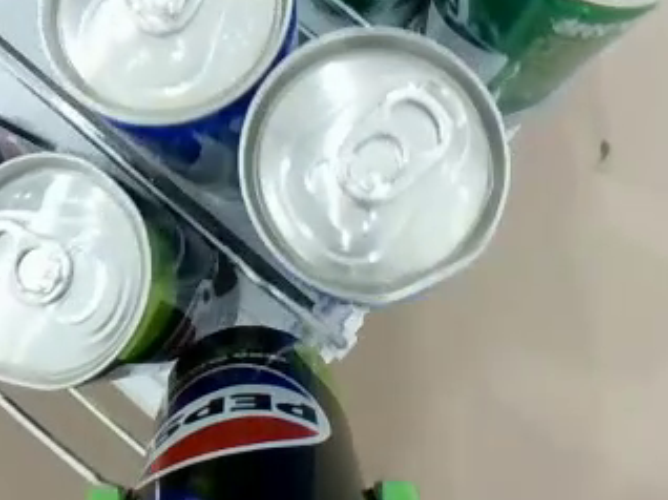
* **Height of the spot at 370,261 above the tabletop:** 14.2 cm
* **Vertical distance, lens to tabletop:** 28.4 cm
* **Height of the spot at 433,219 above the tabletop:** 14.1 cm
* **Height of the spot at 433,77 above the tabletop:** 14.2 cm
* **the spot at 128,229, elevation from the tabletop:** 12.8 cm
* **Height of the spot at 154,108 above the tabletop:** 14.2 cm
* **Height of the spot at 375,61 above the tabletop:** 14.3 cm
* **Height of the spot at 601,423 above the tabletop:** 0.0 cm
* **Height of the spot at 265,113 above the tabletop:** 14.4 cm
